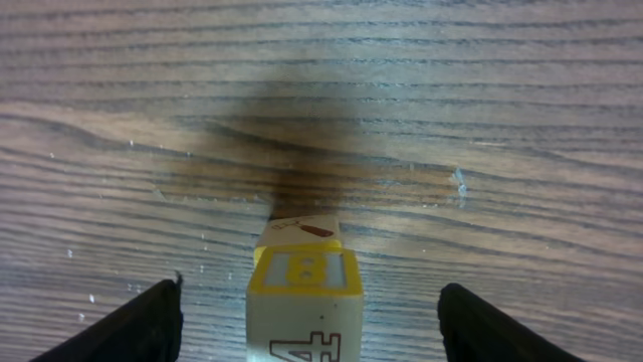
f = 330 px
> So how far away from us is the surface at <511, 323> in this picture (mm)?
68
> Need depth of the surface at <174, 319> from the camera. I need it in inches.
3.6
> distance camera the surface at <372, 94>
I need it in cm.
13.0
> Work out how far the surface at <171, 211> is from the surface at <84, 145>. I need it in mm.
45
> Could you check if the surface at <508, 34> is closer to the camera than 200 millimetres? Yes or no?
Yes.
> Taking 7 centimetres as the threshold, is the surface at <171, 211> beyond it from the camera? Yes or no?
Yes.
